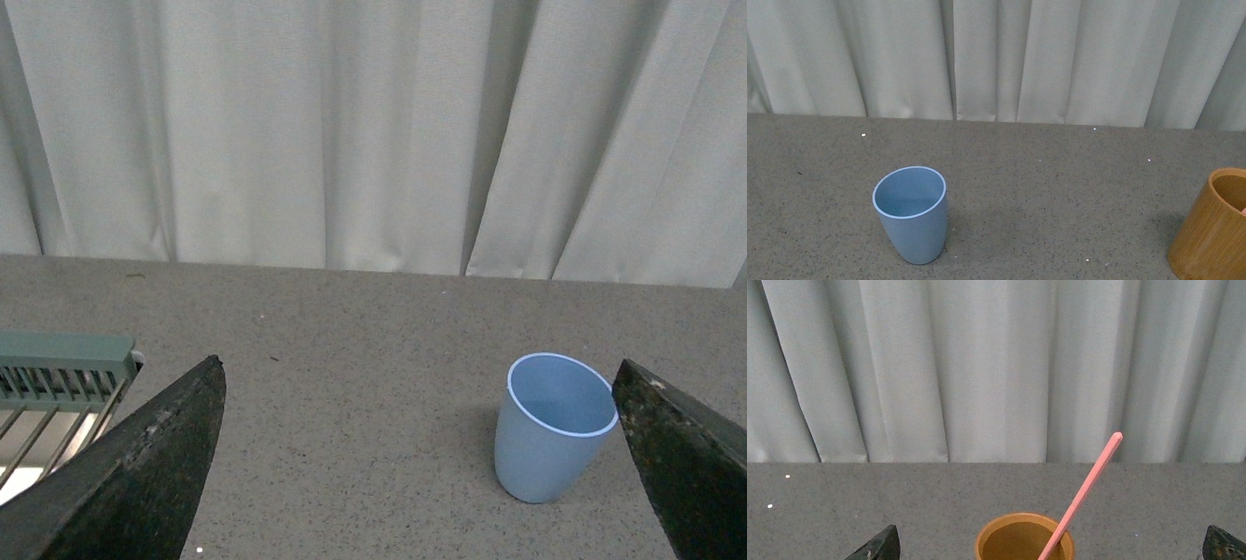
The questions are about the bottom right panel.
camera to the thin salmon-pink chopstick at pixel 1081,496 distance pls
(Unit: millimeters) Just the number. 300
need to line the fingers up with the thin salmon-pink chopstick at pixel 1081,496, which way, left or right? right
